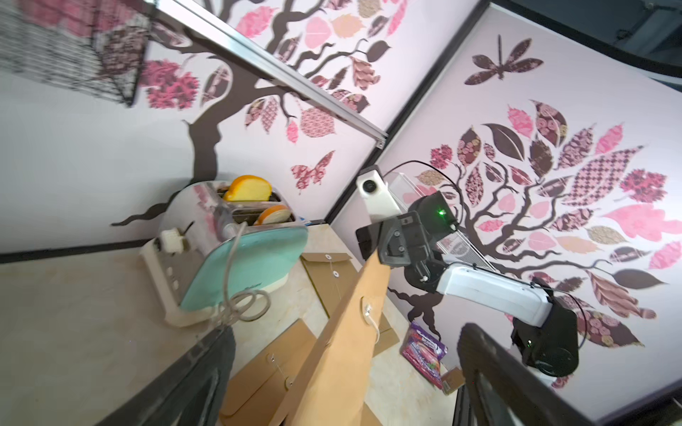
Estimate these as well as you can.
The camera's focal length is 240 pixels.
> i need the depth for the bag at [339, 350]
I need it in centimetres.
16.8 centimetres
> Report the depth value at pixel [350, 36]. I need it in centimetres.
54.6 centimetres
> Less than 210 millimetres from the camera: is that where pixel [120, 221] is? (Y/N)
N
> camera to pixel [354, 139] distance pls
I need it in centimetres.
84.0 centimetres
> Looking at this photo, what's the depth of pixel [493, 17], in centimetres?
78.8 centimetres
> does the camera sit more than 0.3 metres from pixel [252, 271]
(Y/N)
Y
